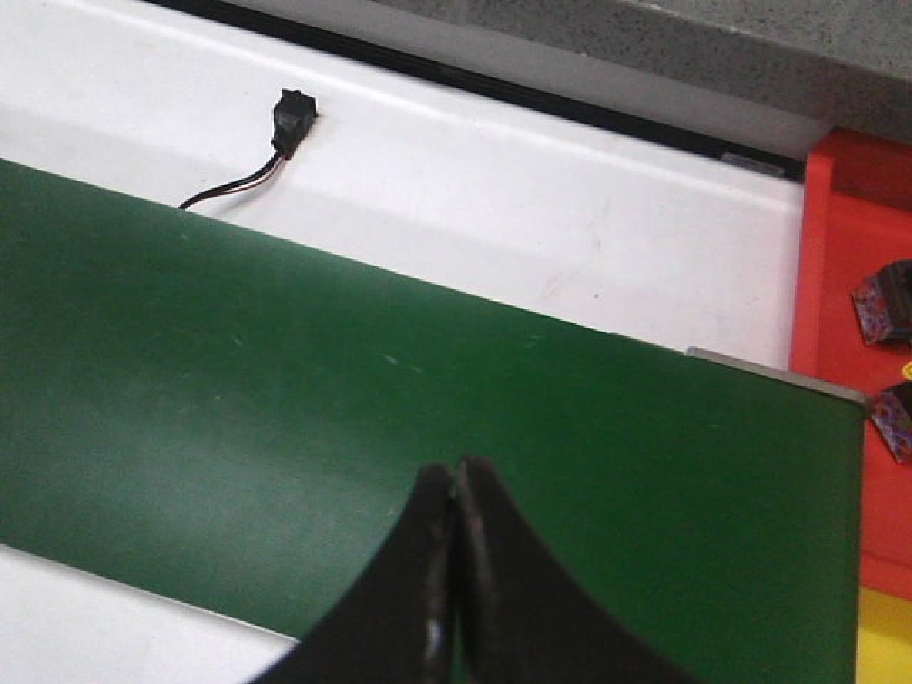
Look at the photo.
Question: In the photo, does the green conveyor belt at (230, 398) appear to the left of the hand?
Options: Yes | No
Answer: Yes

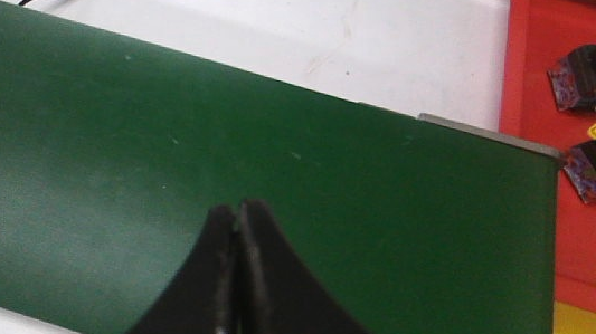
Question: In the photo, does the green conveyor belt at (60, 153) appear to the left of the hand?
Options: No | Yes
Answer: Yes

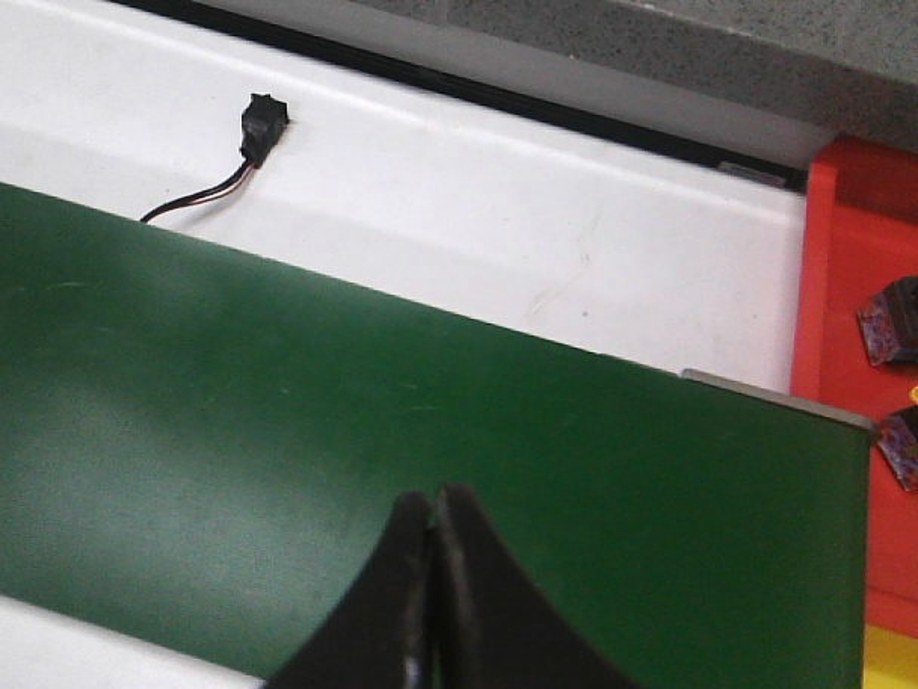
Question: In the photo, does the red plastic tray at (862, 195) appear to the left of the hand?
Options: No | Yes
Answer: No

